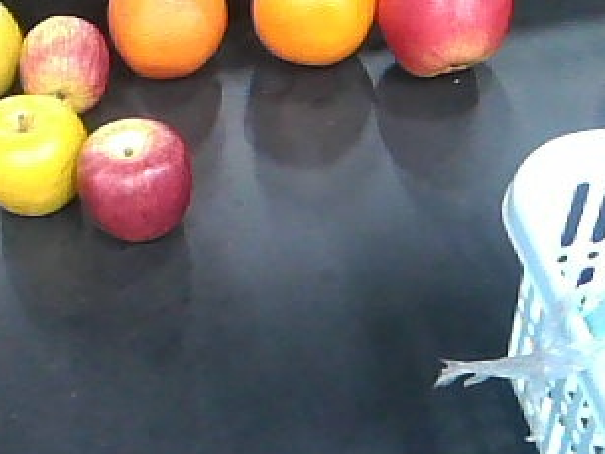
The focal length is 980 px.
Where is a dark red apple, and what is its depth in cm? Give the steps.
Pixel: (131, 161)
Opposite edges: (134, 117), (134, 240)
Size in the image = 240 - 117 = 123 px
Physical size: about 7.8 cm
Depth = focal length * physical size / size in the image = 980 * 7.8 / 123 = 62.1 cm
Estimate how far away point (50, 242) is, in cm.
66.0
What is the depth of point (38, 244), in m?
0.659
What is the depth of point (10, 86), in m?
0.749
